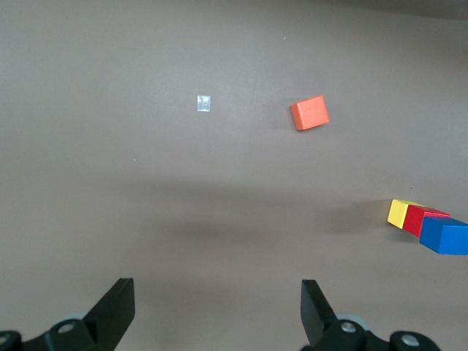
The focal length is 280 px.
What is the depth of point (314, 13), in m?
0.517
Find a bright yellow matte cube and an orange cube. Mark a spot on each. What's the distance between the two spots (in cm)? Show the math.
Bright yellow matte cube: pixel (398, 208), depth ≈ 55.7 cm
Orange cube: pixel (309, 112), depth ≈ 50.4 cm
Gap in the image plane ≈ 25.9 cm
Depth gap = 55.7 - 50.4 = 5.3 cm
Total distance = √(gap in the image plane² + depth gap²) = √(25.9² + 5.3²) = 26.4 cm
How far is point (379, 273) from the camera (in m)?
0.609
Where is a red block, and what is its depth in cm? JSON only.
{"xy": [417, 213], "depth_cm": 50.3}
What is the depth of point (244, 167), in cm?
56.0
